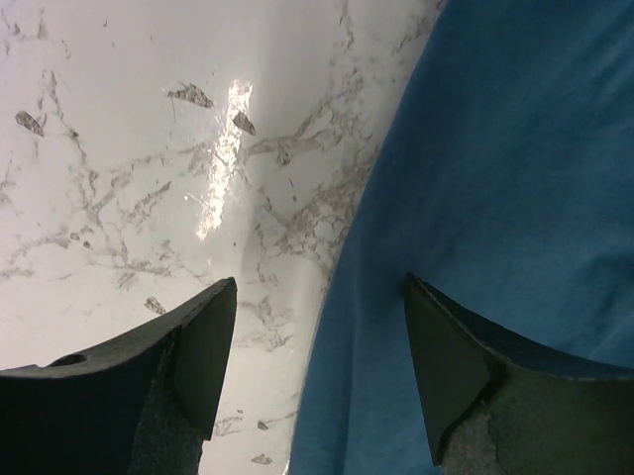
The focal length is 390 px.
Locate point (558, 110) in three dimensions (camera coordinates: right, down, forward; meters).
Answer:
(0.083, -0.046, 0.136)

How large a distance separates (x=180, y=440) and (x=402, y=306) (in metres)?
0.100

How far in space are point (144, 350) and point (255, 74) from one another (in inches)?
3.87

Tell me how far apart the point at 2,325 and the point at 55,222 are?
0.063 metres

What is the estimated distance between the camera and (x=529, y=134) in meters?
0.139

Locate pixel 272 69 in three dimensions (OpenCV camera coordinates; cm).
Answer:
(-1.7, -5.9, 13.4)

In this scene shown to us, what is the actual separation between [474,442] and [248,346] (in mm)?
118

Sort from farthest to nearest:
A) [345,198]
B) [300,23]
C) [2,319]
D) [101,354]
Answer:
[2,319] > [345,198] > [300,23] > [101,354]

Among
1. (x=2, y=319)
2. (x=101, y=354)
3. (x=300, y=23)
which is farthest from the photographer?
(x=2, y=319)

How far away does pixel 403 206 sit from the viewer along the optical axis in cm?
14.7

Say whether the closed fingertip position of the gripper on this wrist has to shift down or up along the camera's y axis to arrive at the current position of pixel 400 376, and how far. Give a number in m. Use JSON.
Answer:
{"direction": "down", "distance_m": 0.044}

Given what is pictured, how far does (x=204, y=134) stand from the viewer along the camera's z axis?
0.143m

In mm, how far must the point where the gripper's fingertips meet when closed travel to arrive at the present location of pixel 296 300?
23

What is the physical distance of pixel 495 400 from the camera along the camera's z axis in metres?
0.071

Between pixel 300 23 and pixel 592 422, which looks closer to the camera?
pixel 592 422

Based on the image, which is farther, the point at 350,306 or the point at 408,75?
the point at 350,306

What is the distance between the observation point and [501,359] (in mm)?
72

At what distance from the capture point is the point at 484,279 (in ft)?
0.528

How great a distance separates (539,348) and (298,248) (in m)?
0.098

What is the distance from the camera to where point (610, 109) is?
0.444 ft

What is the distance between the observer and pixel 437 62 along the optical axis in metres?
0.128

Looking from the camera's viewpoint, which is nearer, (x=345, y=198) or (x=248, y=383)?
(x=345, y=198)

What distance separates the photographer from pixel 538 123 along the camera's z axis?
138mm

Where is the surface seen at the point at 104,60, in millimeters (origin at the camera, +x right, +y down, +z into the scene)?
(-76, -62, 133)

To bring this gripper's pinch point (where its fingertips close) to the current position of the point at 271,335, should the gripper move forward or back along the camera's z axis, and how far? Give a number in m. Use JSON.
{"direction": "forward", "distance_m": 0.027}

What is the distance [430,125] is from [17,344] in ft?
0.680

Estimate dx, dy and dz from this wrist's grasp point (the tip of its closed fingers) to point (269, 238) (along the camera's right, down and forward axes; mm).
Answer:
(-20, -19, 9)
